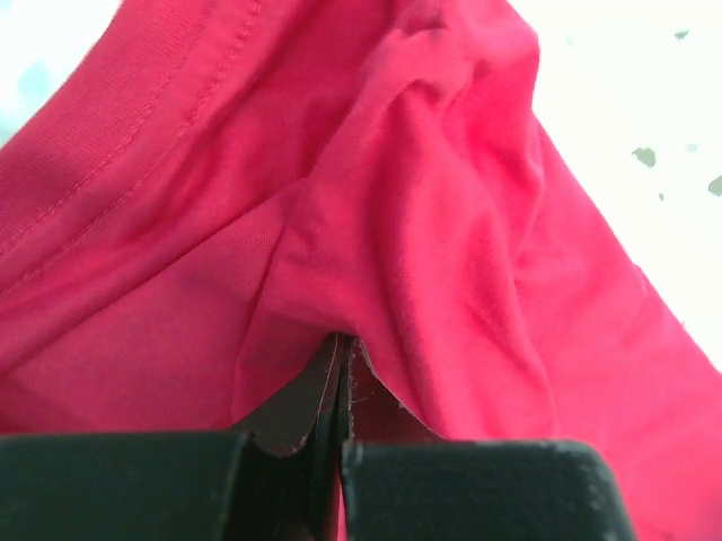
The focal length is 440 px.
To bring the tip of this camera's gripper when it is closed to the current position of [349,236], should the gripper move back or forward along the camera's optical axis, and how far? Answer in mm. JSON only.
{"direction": "back", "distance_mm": 19}

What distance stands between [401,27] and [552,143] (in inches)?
2.71

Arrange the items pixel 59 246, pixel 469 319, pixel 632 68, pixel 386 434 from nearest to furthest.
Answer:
pixel 386 434
pixel 59 246
pixel 469 319
pixel 632 68

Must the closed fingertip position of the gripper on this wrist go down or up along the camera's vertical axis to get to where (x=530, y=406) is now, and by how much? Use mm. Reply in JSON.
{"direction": "down", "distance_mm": 23}

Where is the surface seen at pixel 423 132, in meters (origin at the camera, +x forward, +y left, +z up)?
(0.129, -0.016, 0.042)

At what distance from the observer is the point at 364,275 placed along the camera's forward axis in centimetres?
13.2

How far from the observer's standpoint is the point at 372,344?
0.443ft

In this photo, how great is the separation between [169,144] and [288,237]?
0.127 feet

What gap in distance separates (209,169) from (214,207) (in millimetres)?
11

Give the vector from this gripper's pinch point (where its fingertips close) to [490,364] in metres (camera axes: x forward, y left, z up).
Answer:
(0.002, -0.050, -0.007)

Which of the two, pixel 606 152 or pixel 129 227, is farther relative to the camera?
pixel 606 152

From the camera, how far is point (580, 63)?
0.158 metres

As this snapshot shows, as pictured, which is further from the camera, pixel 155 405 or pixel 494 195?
pixel 494 195

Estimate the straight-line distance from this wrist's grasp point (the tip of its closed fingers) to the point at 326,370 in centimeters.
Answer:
3.8

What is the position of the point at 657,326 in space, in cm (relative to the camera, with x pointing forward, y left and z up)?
(19.1, -12.7, -2.3)

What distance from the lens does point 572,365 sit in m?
0.175

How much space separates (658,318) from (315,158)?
0.164 m

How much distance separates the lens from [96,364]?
0.116 metres

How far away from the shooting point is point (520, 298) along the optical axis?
159 mm

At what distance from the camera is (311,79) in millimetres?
127

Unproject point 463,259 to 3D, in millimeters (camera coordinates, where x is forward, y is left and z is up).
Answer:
(140, -30, 5)

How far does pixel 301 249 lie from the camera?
0.413 feet

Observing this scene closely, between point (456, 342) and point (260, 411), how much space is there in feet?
0.249

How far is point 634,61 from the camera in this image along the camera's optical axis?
16.7 cm

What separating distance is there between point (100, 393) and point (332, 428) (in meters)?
0.077

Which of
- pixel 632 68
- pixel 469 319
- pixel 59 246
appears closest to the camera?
pixel 59 246

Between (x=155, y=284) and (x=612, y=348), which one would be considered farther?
(x=612, y=348)
